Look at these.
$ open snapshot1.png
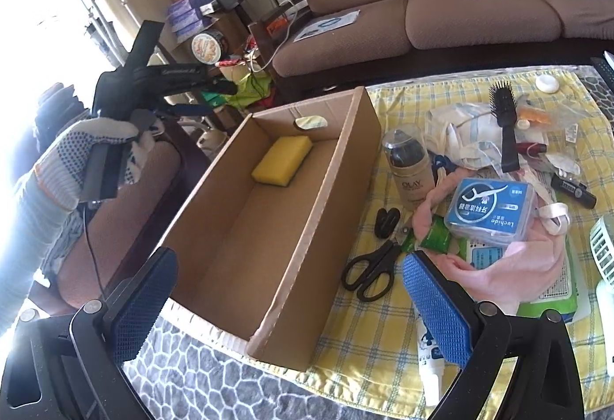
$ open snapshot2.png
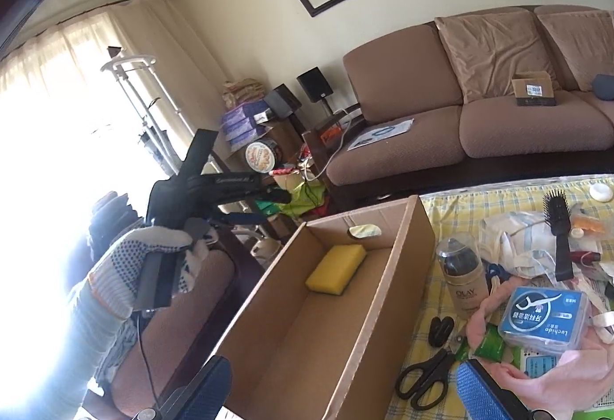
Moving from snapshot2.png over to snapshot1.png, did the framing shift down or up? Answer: down
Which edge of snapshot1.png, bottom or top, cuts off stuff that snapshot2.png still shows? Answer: top
